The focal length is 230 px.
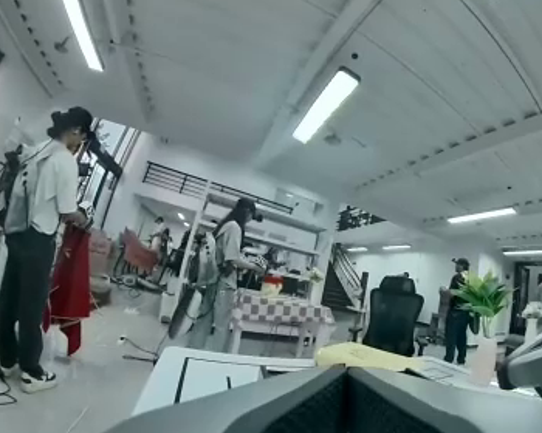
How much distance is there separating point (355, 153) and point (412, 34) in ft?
6.59

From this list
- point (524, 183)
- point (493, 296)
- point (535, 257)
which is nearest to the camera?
point (493, 296)

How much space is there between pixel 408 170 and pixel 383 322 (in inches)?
90.64

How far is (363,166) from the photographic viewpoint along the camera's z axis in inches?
139.15

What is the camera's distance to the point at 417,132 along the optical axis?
92.72 inches

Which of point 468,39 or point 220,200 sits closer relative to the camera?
point 468,39

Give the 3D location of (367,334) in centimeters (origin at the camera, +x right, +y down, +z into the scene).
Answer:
(86.4, 113.7, 190.6)

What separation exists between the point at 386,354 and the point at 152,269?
4704 mm

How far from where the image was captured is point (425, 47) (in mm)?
1423

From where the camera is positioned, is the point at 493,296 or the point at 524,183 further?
the point at 524,183

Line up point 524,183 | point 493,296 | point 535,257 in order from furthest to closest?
1. point 535,257
2. point 524,183
3. point 493,296

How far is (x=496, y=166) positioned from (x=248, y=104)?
11.091ft

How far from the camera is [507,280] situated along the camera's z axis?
3138mm

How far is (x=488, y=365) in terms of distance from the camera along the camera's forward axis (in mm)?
324

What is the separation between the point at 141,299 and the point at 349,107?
404.5 cm

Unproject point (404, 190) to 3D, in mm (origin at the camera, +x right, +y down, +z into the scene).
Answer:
(2332, -515, 3693)

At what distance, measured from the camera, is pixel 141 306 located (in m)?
3.58

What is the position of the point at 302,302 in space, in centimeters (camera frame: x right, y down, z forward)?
(27.0, 81.0, 211.6)

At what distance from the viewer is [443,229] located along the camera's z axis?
3828mm

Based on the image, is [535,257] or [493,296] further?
[535,257]

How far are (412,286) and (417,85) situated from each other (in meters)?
1.97

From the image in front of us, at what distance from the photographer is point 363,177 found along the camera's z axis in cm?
386.5

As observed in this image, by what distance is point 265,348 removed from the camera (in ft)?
9.43
